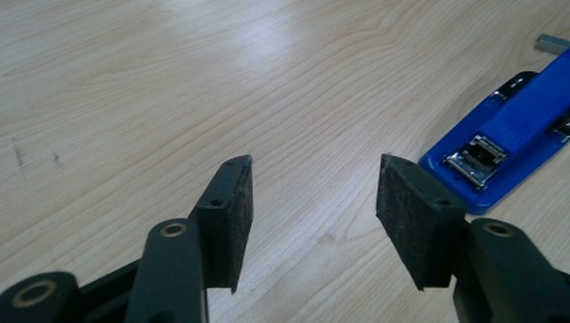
depth at the stapler seen at column 522, row 127 - 16 centimeters
the spot at column 356, row 281 depth estimate - 16 centimeters
the spot at column 367, row 132 camera depth - 21 centimeters
dist the spot at column 356, row 281 to the stapler seen at column 522, row 127 - 13 centimeters
Distance (the spot at column 328, row 224, the spot at column 515, row 283) - 13 centimeters
